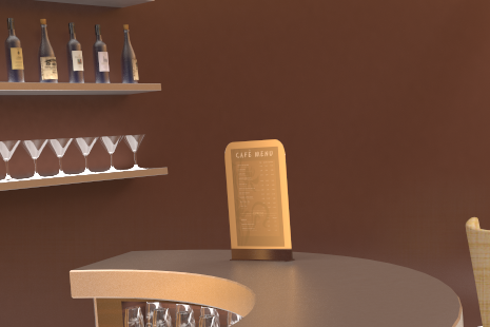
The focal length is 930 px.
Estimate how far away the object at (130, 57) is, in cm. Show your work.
Endpoints: (127, 23), (130, 83)
Actual size ~ 30.1 cm
Size in pixels = sqrt((130 - 127)**2 + (83 - 23)**2) = 60 px
Distance = focal length * actual size / size in pixels = 930 * 30.1 / 60 = 466.6 cm
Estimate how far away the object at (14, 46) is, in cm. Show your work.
Endpoints: (11, 17), (16, 82)
Actual size ~ 28.9 cm
Size in pixels = sqrt((16 - 11)**2 + (82 - 17)**2) = 65 px
Distance = focal length * actual size / size in pixels = 930 * 28.9 / 65 = 413.5 cm
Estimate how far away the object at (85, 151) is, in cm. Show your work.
Endpoints: (93, 137), (84, 173)
Actual size ~ 18.0 cm
Size in pixels = sqrt((93 - 84)**2 + (173 - 137)**2) = 37 px
Distance = focal length * actual size / size in pixels = 930 * 18.0 / 37 = 452.4 cm
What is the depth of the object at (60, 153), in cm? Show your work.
Endpoints: (60, 138), (63, 174)
Actual size ~ 17.0 cm
Size in pixels = sqrt((63 - 60)**2 + (174 - 138)**2) = 36 px
Distance = focal length * actual size / size in pixels = 930 * 17.0 / 36 = 439.2 cm
